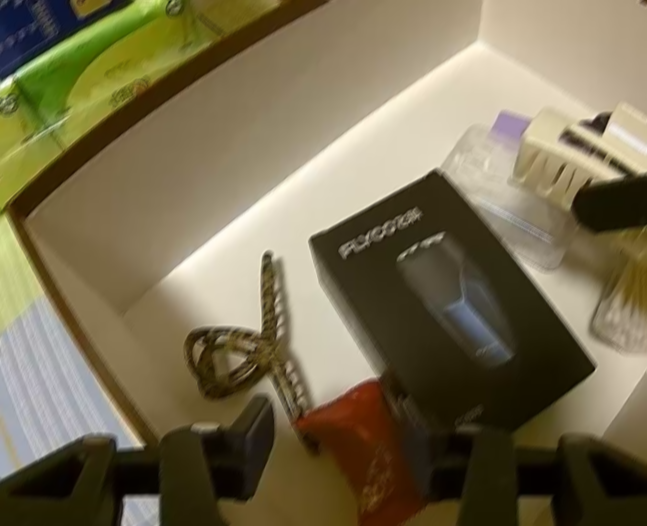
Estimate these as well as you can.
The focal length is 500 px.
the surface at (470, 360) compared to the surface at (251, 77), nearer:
surface at (470, 360)
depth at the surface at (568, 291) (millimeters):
253
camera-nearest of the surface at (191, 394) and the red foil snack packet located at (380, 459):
red foil snack packet located at (380, 459)
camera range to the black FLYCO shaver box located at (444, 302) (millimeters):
210
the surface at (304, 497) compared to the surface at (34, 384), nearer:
surface at (304, 497)
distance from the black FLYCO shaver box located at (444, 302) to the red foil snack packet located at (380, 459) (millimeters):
72
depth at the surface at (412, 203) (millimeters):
238
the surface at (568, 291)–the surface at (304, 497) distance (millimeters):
179
